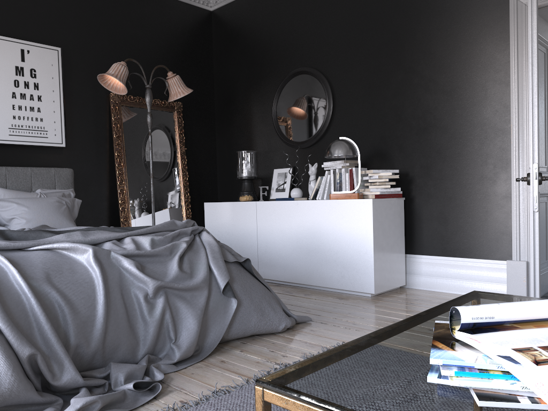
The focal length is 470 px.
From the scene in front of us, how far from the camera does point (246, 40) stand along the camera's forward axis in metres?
6.10

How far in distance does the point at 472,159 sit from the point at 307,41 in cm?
236

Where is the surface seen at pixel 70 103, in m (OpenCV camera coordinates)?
(-2.22, -1.22, 5.18)

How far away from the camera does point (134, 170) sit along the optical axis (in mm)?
5616

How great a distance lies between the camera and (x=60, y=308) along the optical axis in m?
2.35

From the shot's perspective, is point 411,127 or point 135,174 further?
point 135,174

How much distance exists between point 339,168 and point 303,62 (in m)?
1.49

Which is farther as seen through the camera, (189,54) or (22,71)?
(189,54)

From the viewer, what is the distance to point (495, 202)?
4063 millimetres

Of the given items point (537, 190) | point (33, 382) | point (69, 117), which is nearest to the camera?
point (33, 382)

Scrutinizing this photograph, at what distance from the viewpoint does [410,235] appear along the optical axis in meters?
4.63

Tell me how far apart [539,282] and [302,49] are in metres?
3.66

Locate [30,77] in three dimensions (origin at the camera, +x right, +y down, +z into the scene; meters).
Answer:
(-2.48, -1.40, 4.83)

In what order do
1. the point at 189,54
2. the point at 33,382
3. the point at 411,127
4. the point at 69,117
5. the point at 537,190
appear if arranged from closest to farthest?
1. the point at 33,382
2. the point at 537,190
3. the point at 411,127
4. the point at 69,117
5. the point at 189,54

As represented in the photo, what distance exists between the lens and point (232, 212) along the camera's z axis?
5.46 m

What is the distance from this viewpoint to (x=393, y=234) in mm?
4413

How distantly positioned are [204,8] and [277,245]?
3.60 metres

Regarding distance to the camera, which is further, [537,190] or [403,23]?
[403,23]

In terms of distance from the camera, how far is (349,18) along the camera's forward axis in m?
5.01

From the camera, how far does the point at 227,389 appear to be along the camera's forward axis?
2.30m

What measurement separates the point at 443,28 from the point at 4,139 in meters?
4.31

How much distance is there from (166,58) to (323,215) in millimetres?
3116

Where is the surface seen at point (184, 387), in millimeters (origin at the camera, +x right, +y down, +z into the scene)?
(-442, 849, 2341)
